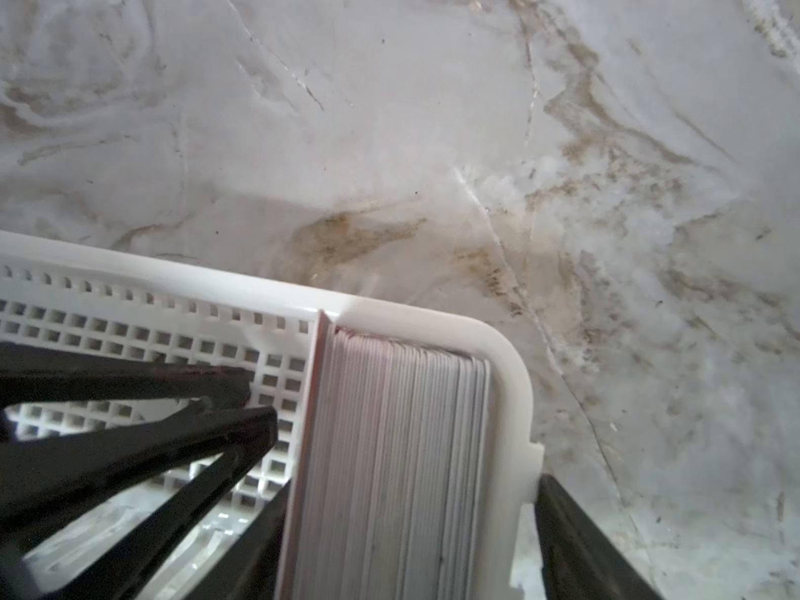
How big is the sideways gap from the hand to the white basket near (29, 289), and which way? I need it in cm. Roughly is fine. Left: 17 cm
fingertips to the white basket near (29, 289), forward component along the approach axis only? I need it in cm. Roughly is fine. 7 cm
